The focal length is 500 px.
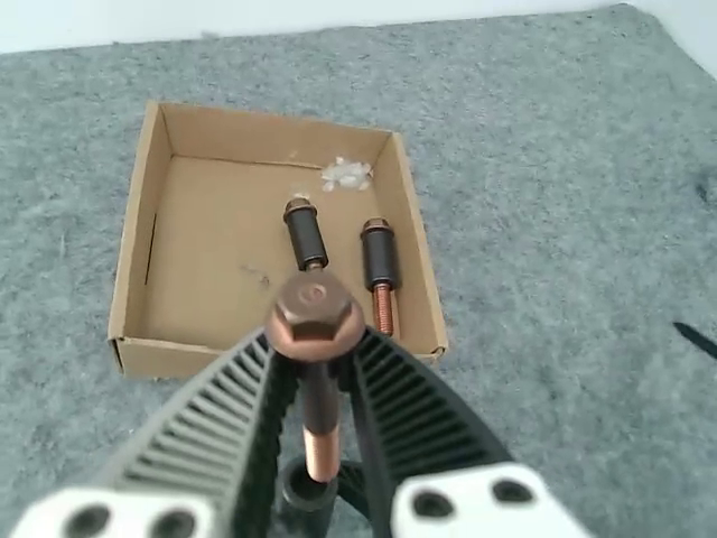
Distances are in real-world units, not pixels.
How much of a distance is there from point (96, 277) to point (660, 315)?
0.35 metres

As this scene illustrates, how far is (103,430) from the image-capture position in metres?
0.23

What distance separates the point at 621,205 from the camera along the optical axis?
398 millimetres

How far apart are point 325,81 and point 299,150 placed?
0.349ft

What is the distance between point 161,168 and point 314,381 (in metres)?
0.23

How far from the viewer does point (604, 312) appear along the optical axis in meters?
0.33

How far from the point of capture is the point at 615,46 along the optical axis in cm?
54.4

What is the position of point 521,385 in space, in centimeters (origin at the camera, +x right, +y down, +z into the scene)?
(9.4, 6.6, 29.0)

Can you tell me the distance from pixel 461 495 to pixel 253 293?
222 mm

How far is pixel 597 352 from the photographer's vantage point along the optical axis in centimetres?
31.4

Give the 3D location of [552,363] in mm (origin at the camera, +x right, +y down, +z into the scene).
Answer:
(117, 56, 303)

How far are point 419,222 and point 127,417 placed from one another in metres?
0.18

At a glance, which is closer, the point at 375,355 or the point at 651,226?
the point at 375,355

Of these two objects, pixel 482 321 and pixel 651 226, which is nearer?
pixel 482 321

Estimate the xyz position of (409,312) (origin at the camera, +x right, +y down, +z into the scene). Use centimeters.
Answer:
(2.9, 2.3, 28.1)

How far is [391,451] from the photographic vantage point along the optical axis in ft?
0.28

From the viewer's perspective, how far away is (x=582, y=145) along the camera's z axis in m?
0.43

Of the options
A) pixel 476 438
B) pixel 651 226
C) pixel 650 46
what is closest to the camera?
pixel 476 438

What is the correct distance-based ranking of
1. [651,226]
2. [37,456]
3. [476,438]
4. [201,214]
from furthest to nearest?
[651,226], [201,214], [37,456], [476,438]

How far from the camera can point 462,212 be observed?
1.172 ft

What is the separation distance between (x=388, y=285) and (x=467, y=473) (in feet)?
0.70

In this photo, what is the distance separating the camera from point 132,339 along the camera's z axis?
212mm

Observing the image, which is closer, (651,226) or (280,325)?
(280,325)
